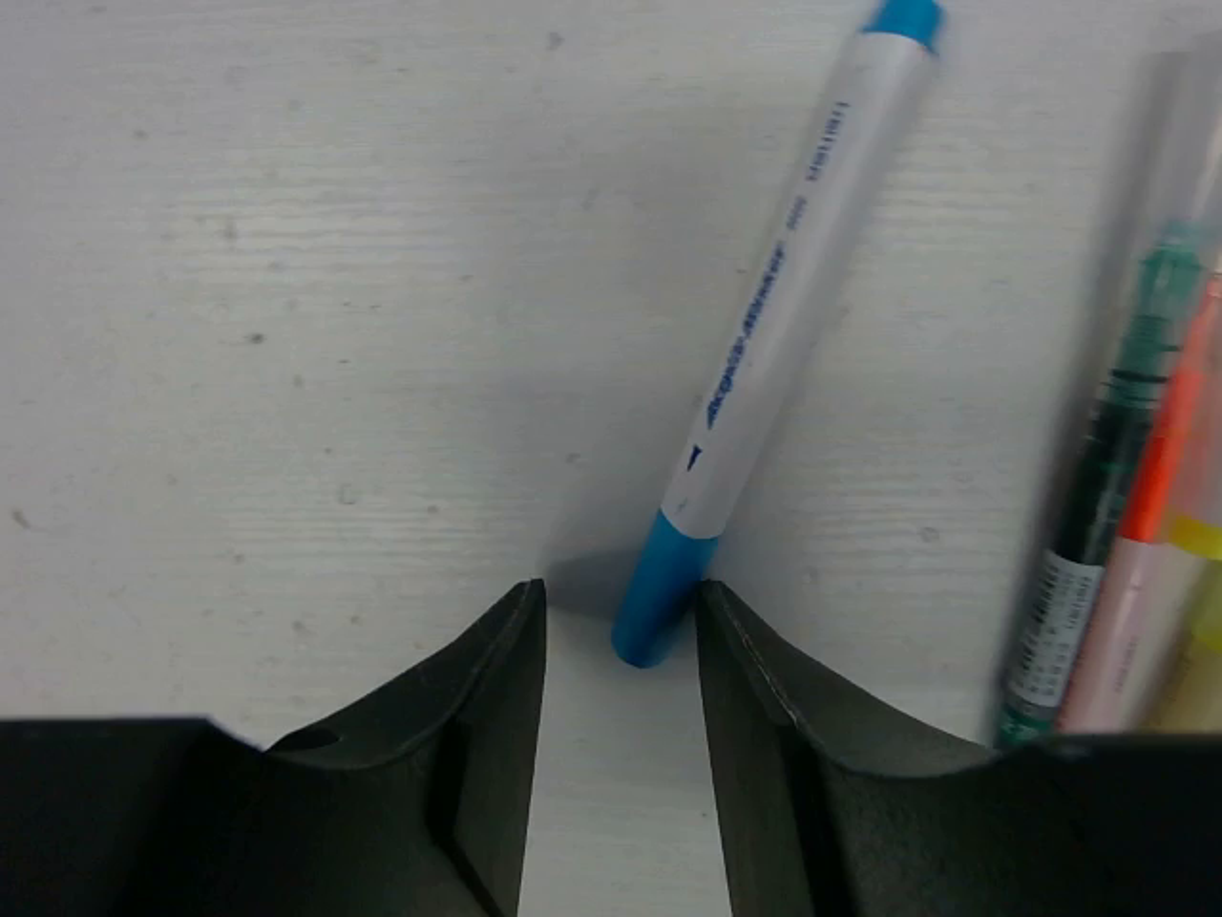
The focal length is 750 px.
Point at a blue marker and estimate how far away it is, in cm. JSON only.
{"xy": [884, 67], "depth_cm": 11.6}
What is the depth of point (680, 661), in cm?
15.6
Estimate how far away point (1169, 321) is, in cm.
11.9
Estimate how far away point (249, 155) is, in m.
0.134
